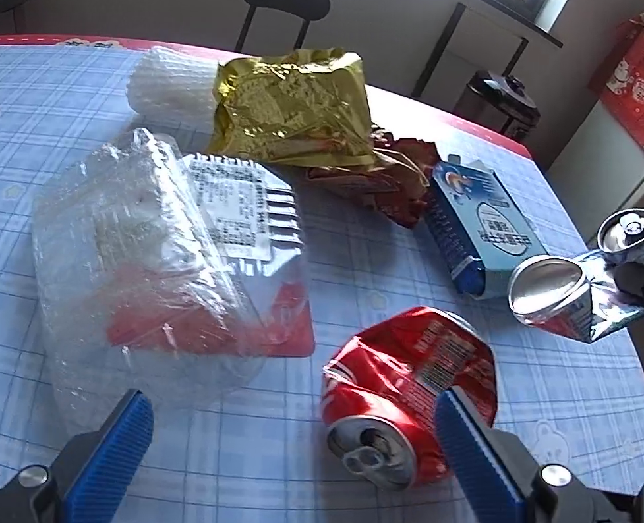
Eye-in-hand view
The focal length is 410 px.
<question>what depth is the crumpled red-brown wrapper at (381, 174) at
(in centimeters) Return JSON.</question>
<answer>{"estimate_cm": 30.2}</answer>
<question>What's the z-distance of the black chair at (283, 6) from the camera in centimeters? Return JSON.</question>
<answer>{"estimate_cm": 94.4}</answer>
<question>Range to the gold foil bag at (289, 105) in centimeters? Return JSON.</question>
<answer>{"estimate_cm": 30.1}</answer>
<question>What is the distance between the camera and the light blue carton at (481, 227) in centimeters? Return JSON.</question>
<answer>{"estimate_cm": 33.0}</answer>
